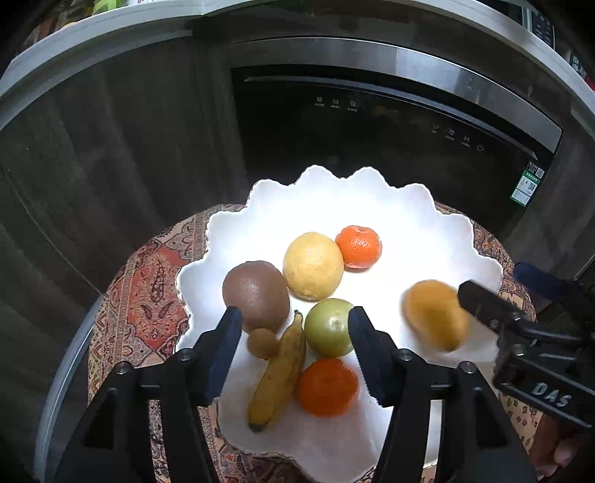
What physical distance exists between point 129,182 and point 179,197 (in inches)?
4.89

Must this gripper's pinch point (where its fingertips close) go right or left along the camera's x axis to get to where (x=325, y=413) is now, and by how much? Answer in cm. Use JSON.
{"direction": "right", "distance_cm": 2.2}

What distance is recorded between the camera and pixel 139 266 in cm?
25.3

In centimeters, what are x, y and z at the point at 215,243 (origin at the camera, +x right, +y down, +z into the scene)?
(-6.9, -0.8, 19.3)

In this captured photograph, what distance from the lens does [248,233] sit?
0.217 m

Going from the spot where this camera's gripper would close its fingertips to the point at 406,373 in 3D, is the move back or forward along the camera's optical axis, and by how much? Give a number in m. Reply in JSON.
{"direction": "back", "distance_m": 0.065}

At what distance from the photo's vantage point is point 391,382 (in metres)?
0.067

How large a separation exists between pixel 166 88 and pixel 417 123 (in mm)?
406

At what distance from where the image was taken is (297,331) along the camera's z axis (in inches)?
6.84

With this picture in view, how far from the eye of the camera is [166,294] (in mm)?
228

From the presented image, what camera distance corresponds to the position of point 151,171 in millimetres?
313

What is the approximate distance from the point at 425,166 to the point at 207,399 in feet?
1.341

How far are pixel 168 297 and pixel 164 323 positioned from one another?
1.24 inches

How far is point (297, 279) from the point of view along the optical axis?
0.185m

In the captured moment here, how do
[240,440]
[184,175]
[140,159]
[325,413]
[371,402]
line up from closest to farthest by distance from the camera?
[240,440] → [325,413] → [371,402] → [140,159] → [184,175]

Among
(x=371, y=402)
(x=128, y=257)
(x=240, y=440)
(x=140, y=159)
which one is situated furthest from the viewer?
(x=128, y=257)

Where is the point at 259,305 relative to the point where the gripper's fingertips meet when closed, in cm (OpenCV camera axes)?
(-2.6, 0.5, 3.5)

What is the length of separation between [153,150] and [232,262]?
0.270 m

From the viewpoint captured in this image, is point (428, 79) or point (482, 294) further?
point (428, 79)

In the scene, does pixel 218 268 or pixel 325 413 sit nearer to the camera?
pixel 325 413

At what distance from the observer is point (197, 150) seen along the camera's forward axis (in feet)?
1.294

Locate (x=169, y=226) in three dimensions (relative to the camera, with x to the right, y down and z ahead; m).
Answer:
(-0.244, -0.051, 0.397)

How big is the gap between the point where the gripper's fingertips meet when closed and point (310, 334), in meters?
0.042

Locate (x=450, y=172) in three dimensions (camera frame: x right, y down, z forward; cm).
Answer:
(26.3, -13.4, 30.1)

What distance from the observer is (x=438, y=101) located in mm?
231

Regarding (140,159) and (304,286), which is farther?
(140,159)

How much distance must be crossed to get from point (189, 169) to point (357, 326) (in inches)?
16.80
